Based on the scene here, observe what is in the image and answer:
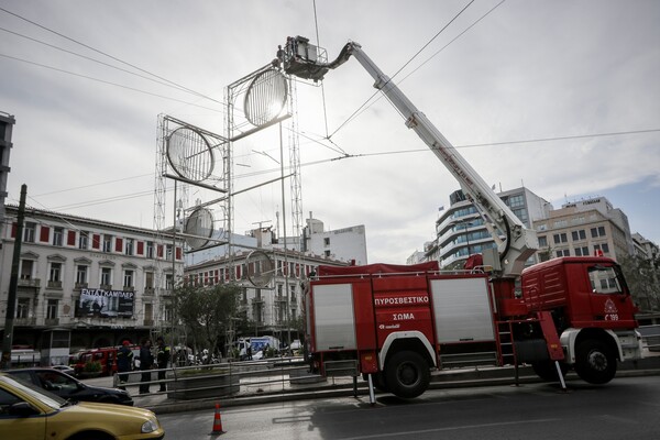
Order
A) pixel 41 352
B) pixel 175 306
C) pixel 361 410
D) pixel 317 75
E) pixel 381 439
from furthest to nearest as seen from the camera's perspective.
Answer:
pixel 41 352, pixel 175 306, pixel 317 75, pixel 361 410, pixel 381 439

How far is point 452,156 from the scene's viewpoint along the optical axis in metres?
14.7

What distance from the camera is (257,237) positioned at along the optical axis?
59719mm

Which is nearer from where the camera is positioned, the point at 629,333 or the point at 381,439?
the point at 381,439

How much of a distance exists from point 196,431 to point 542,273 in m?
10.1

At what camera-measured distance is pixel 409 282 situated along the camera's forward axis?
11.8m

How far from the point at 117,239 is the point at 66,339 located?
1622cm

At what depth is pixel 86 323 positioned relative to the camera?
164ft

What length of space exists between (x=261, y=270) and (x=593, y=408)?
1783cm

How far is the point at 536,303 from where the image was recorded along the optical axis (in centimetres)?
1369

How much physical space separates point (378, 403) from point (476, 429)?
4.01m

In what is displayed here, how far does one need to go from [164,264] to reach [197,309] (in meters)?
39.6

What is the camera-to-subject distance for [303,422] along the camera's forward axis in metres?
9.39

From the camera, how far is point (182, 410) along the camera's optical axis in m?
12.8

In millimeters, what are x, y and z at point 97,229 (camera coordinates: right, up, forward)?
(-27407, -1101, 54656)

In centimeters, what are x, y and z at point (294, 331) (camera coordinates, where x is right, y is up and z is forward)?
(-517, -1614, 6706)

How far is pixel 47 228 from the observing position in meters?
50.6

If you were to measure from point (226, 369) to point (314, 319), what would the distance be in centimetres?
582

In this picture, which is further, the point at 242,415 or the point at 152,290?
the point at 152,290

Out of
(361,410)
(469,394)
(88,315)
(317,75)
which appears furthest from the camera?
(88,315)

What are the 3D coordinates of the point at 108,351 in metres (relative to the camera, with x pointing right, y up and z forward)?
(-17.41, -10.32, 36.44)

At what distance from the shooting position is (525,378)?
14.2 m

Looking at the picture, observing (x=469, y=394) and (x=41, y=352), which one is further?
(x=41, y=352)
